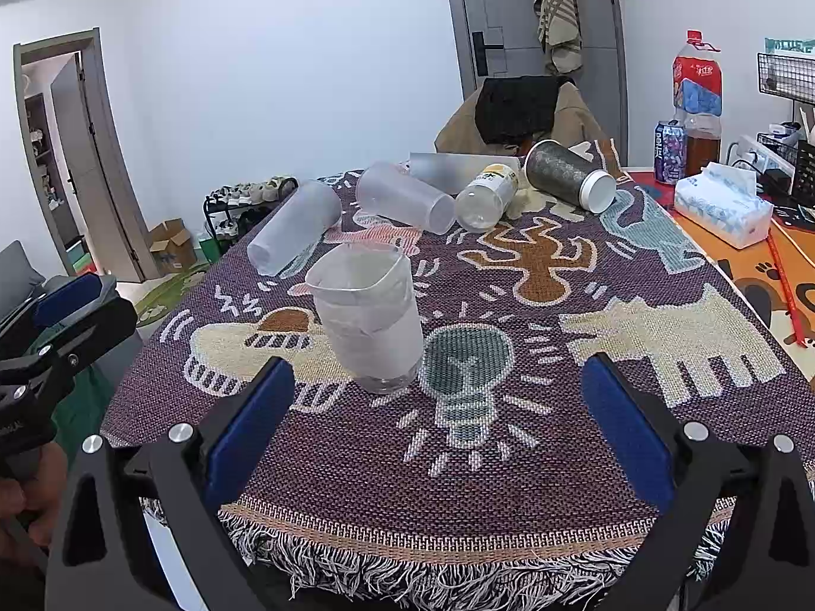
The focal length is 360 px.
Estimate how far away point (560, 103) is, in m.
0.98
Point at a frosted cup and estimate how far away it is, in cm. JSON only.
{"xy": [388, 192], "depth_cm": 52.7}
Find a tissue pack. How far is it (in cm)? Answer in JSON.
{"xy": [721, 200], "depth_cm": 37.2}
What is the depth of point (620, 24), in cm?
146.0
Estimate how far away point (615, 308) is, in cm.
30.6
